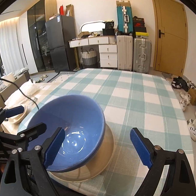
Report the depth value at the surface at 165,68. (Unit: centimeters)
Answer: 216.5 centimeters.
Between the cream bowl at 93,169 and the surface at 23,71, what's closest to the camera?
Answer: Should be the cream bowl at 93,169.
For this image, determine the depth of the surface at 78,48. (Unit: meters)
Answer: Roughly 2.405 meters from the viewpoint.
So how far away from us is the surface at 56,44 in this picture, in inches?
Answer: The camera is 84.8 inches from the surface at 56,44.
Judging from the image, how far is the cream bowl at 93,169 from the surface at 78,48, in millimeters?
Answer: Around 2832 millimeters, point to point.
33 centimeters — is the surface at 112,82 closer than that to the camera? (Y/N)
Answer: N
